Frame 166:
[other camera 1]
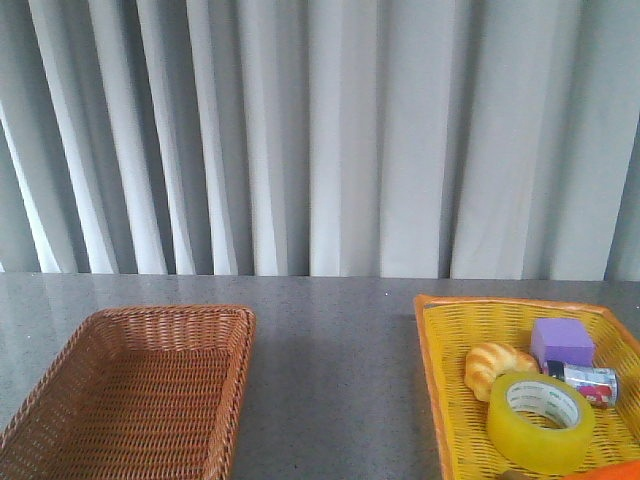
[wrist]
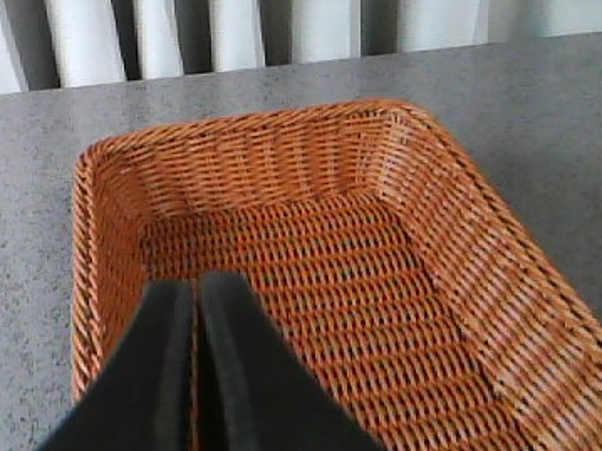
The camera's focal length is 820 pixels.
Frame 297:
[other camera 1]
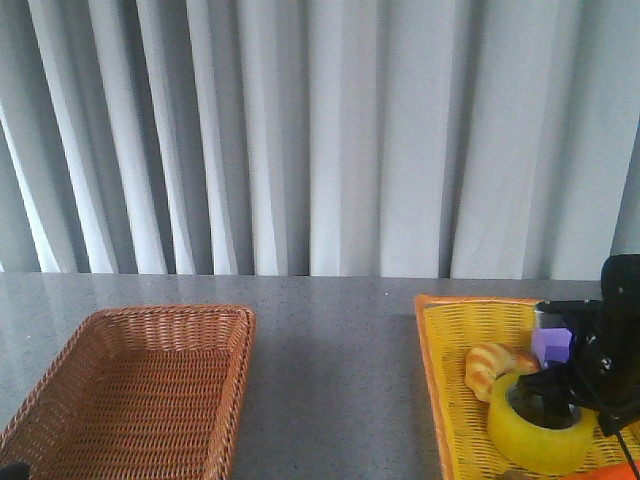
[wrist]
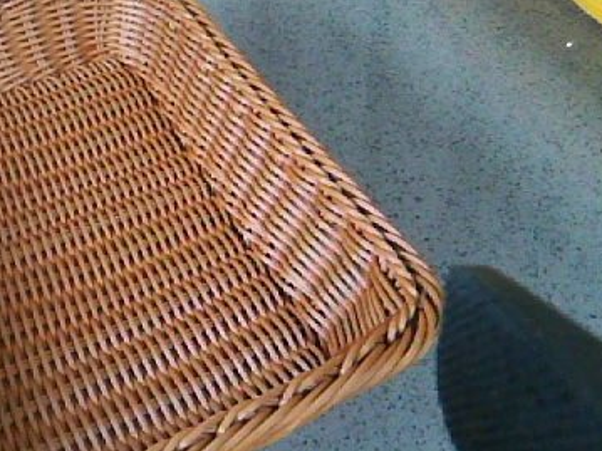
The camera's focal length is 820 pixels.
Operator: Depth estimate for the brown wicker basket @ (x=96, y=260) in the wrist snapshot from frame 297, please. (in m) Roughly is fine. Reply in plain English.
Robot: The estimated depth of the brown wicker basket @ (x=96, y=260) in the wrist snapshot from frame 297 from the camera is 0.41 metres.
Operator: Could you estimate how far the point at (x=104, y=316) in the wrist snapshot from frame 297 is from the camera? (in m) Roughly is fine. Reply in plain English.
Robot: The camera is separated from the point at (x=104, y=316) in the wrist snapshot from frame 297 by 0.38 metres.
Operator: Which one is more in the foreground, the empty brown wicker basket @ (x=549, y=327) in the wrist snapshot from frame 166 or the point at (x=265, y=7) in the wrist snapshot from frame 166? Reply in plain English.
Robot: In the depth comparison of the empty brown wicker basket @ (x=549, y=327) in the wrist snapshot from frame 166 and the point at (x=265, y=7) in the wrist snapshot from frame 166, the closer one is the empty brown wicker basket @ (x=549, y=327) in the wrist snapshot from frame 166.
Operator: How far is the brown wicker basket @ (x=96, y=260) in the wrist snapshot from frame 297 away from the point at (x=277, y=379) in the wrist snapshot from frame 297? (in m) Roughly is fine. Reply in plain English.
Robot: The brown wicker basket @ (x=96, y=260) in the wrist snapshot from frame 297 and the point at (x=277, y=379) in the wrist snapshot from frame 297 are 0.11 metres apart.
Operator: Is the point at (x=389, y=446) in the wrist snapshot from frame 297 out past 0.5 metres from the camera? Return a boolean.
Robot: False
